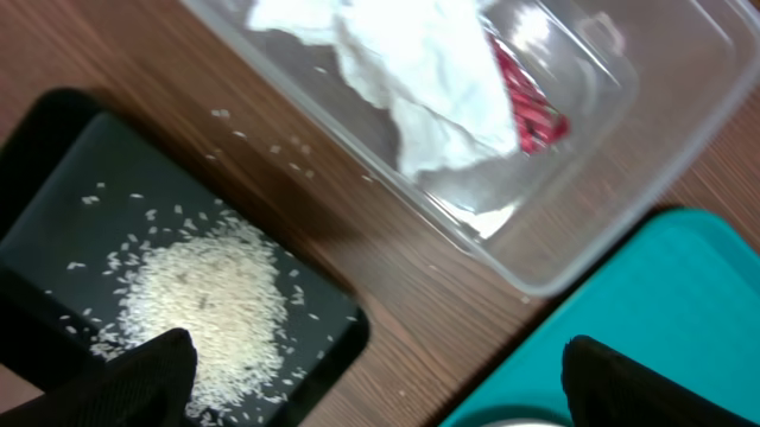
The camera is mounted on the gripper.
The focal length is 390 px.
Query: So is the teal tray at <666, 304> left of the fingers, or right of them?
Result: right
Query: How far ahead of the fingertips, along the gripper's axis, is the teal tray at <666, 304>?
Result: roughly 185 millimetres
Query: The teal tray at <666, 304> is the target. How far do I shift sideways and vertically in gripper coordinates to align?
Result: 240 millimetres right, then 137 millimetres down
